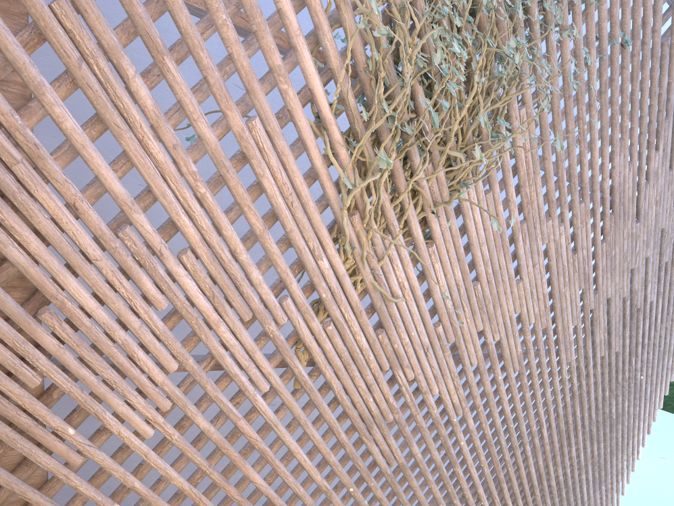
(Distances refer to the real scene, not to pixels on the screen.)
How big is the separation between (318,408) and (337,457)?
2168mm

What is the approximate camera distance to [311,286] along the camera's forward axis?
1715 mm

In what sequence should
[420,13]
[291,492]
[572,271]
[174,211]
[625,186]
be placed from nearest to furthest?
[174,211], [420,13], [572,271], [625,186], [291,492]

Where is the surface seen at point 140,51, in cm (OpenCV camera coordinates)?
(-80, -76, 276)

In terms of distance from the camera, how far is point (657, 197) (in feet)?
10.4

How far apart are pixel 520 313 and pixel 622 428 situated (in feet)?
6.92

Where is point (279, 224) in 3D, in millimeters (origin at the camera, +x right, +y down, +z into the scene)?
(-305, -135, 3235)

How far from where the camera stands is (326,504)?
190 centimetres

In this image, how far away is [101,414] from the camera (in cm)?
124

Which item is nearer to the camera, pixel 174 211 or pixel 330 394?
pixel 174 211

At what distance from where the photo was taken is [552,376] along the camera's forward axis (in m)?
2.86

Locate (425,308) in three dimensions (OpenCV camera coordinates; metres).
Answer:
(0.31, 0.18, 2.00)

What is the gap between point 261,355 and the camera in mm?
1539

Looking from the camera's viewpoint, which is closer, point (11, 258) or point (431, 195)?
point (11, 258)

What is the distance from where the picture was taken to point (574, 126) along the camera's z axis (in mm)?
2421

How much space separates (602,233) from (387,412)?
63.6 inches

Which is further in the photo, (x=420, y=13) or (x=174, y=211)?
(x=420, y=13)

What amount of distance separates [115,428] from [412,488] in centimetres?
137

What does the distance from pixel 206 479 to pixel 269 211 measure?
6.97ft

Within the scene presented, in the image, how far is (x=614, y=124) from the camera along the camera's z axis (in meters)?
2.66

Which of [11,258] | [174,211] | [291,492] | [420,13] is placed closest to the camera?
[11,258]

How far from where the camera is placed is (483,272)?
2201 mm

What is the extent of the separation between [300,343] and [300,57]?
680mm
